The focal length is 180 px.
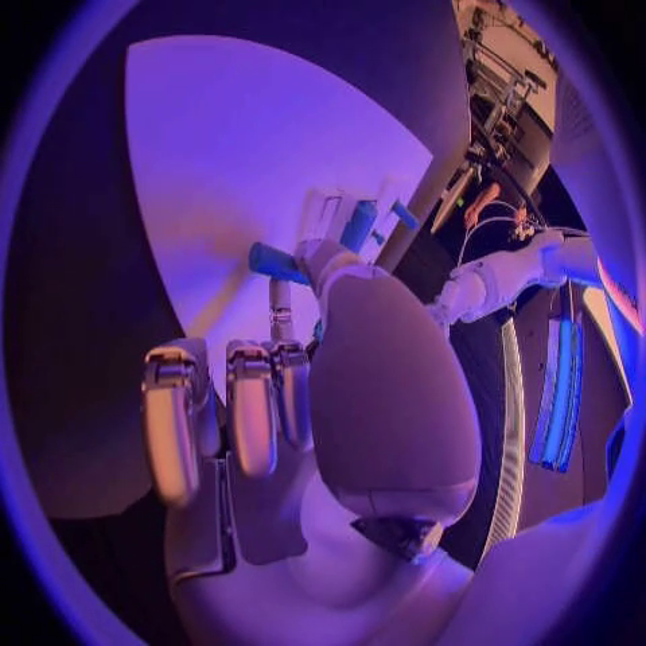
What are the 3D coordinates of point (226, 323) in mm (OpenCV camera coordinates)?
(-81, 1, 148)

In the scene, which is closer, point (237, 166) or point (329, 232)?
point (237, 166)

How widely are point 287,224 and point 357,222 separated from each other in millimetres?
64

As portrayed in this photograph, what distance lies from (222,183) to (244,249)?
43mm

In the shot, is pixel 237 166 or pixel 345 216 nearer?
pixel 237 166

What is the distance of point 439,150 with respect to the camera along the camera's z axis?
0.24 m

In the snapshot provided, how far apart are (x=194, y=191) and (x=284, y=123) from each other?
0.06 m

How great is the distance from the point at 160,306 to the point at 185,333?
0.03m

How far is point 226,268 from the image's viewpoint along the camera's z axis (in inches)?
4.40

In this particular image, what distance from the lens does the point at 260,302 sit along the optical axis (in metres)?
0.17

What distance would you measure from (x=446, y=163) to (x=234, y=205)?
20.48 inches

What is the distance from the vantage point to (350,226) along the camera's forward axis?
0.513 feet

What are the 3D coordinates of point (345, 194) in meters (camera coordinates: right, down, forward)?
(0.022, -0.084, 0.134)

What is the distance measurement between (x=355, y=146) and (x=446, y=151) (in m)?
0.35

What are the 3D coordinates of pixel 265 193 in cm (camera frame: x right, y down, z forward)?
(-3.2, -6.4, 9.8)

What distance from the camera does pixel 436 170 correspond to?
30.7 centimetres

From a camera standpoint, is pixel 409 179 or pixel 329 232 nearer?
pixel 329 232

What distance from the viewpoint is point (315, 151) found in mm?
100

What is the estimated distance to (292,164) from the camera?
96 millimetres

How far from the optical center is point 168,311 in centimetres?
9.4

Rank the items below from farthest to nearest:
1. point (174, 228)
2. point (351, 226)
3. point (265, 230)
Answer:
point (351, 226) > point (265, 230) > point (174, 228)

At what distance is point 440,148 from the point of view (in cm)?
24.1

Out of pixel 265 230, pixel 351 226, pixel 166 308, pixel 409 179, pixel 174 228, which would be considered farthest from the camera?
pixel 409 179
